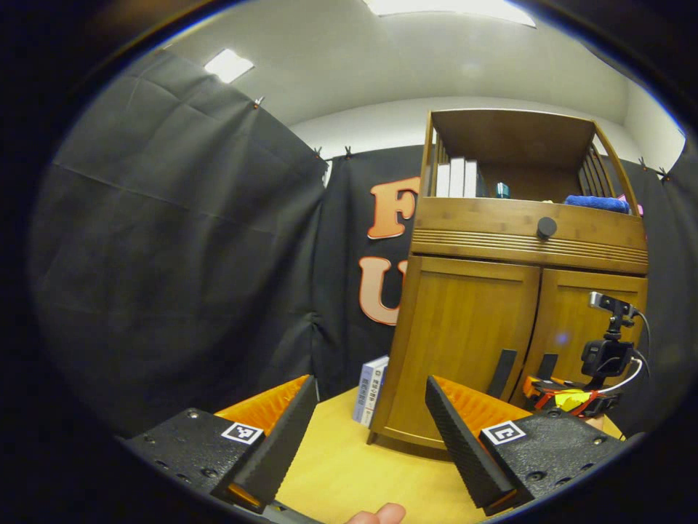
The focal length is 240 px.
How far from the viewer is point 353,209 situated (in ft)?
3.61

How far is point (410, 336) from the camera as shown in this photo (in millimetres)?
434

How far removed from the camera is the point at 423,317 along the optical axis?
16.91 inches

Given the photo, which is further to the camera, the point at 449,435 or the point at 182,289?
the point at 182,289

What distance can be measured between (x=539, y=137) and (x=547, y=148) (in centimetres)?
6.4

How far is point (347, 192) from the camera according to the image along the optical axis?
1152 mm

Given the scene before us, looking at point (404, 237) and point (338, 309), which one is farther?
point (338, 309)

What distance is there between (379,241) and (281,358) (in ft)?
2.35

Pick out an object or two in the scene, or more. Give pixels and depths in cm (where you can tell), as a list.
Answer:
- blue cloth (595, 203)
- round dark knob (547, 227): 29.4 cm
- wooden shoe cabinet (485, 240): 38.7 cm
- wooden tabletop (339, 466)

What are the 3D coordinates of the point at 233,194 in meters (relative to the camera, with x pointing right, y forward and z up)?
(-0.437, 0.766, 0.283)

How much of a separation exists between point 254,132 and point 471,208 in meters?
0.93

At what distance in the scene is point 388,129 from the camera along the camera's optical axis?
1.74 m

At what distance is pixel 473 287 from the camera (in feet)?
1.26

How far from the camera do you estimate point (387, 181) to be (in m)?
1.02

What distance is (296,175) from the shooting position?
1.04 metres

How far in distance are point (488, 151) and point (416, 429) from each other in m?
1.01

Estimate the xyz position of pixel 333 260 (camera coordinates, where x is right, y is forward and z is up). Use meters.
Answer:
(-0.073, 1.081, 0.010)

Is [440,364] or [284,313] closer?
[440,364]
